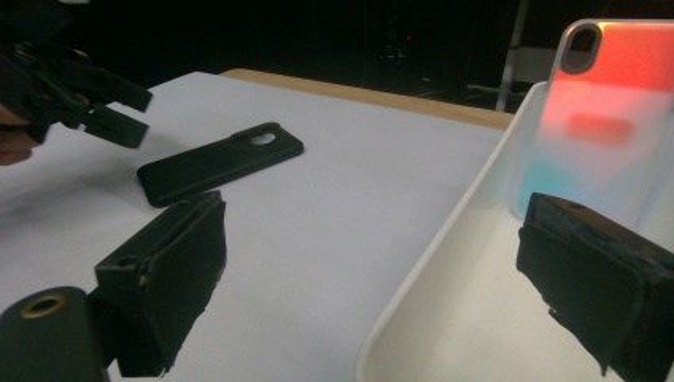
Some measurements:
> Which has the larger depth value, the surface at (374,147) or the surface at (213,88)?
That would be the surface at (213,88).
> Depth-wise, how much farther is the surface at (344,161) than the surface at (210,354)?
About 16.2 centimetres.
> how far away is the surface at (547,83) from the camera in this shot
Roughly 25.1 centimetres from the viewpoint.
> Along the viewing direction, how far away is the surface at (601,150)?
Estimated at 24.1 centimetres.
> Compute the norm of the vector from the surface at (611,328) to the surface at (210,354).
About 19.6 centimetres.
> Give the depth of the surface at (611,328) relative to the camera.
Close to 6.6 centimetres.
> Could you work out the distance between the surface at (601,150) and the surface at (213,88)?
52.9 centimetres
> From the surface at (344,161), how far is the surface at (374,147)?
They're about 4.4 centimetres apart.
